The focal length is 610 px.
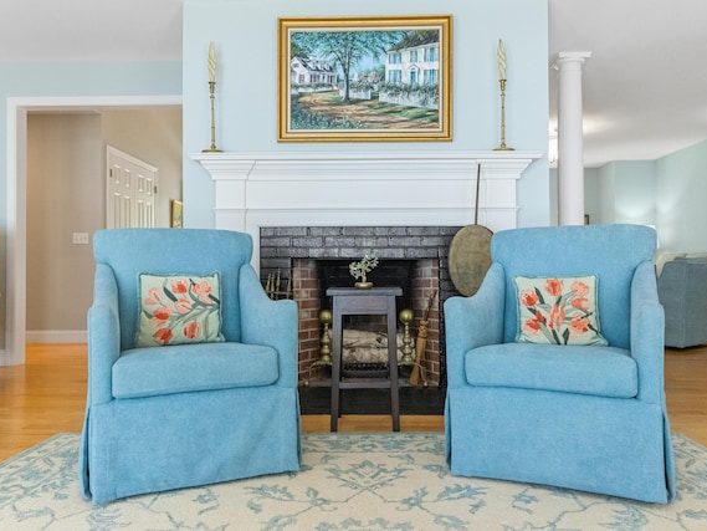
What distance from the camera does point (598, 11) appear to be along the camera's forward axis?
3858 mm

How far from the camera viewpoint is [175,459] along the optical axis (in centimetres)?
207

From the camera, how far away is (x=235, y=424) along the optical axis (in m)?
2.15

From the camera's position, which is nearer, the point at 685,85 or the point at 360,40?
the point at 360,40

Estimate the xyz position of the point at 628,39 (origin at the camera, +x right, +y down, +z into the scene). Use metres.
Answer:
(2.00, -1.64, 4.35)

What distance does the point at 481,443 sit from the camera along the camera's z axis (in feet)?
7.09

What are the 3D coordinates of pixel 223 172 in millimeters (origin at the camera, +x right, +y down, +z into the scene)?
(-800, -572, 3735)

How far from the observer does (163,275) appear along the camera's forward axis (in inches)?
99.5

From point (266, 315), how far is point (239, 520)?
77 cm

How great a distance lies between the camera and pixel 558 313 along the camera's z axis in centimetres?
239

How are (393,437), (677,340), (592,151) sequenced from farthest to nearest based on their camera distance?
(592,151), (677,340), (393,437)

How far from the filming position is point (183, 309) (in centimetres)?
246

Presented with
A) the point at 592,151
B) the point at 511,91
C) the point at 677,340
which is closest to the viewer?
the point at 511,91

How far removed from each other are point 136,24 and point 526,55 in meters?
2.61

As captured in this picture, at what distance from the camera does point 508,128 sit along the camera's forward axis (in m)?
3.74

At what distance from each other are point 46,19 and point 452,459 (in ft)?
12.7

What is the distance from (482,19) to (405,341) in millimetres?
2078

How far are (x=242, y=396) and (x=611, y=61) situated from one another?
4237 mm

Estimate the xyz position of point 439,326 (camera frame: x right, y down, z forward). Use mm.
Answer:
(539, 383, 3791)

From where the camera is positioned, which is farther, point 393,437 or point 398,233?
point 398,233

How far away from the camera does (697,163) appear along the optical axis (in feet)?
27.0

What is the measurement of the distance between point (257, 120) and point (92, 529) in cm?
261
